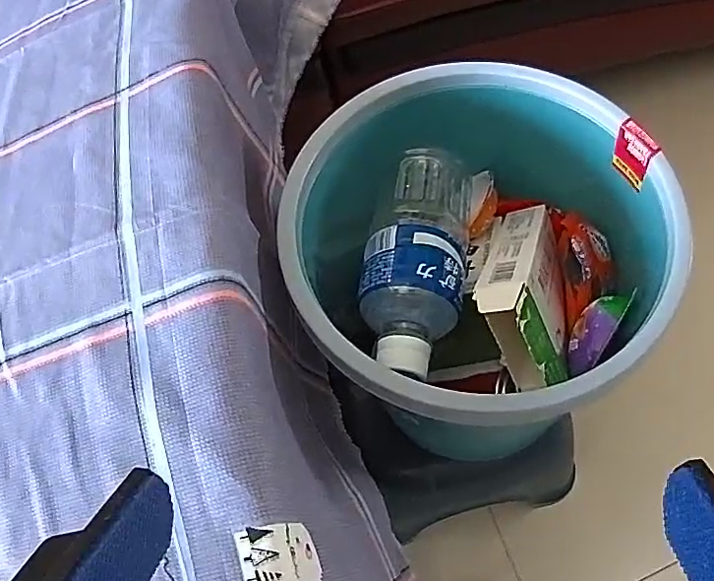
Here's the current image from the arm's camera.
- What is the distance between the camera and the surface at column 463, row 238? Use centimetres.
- approx. 37.2 centimetres
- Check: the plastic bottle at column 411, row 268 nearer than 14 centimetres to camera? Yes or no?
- no
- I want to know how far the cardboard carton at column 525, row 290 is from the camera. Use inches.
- approx. 13.0 inches
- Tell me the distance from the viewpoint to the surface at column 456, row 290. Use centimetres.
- approx. 35.1 centimetres
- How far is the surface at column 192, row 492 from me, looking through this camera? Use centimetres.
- approx. 22.7 centimetres
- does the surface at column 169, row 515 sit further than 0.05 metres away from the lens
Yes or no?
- yes
